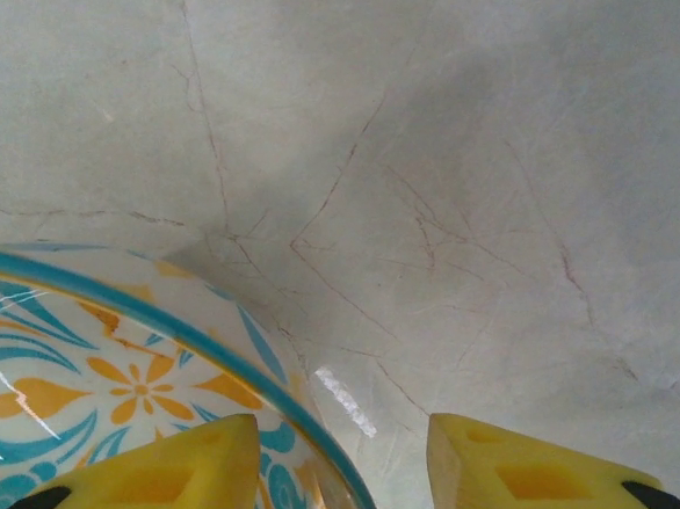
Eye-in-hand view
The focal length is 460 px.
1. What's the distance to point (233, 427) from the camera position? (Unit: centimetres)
8.1 centimetres or so.
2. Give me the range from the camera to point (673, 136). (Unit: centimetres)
Estimated at 9.4 centimetres.
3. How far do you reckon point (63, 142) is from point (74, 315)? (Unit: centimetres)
3.9 centimetres or so.
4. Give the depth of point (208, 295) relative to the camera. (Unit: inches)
It's 3.6 inches away.
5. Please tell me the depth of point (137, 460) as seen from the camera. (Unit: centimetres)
About 7.0 centimetres from the camera.
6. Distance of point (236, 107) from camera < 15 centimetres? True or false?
True
